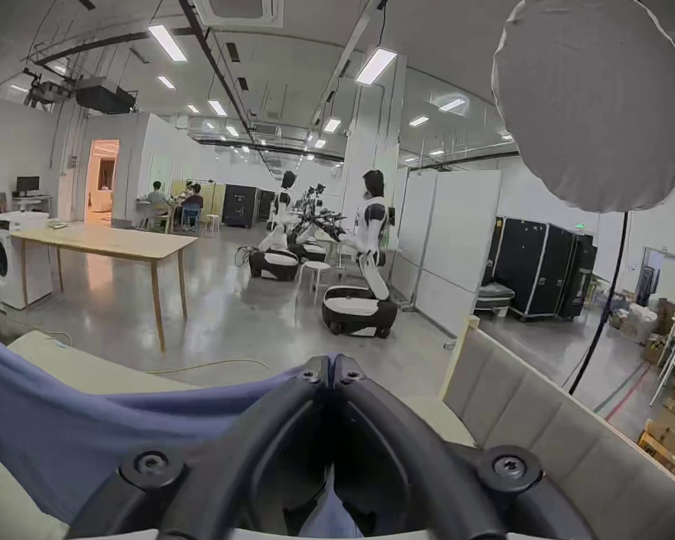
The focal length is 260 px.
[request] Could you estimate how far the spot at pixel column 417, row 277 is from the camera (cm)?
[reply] 324.2 centimetres
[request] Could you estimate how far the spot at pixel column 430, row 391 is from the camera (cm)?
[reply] 168.0 centimetres
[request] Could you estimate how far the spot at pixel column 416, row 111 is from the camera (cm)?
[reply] 608.5 centimetres
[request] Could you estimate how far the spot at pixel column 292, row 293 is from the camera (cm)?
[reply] 331.8 centimetres
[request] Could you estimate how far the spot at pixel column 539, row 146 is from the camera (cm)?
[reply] 71.4 centimetres
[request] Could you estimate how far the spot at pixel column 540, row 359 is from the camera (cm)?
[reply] 216.7 centimetres
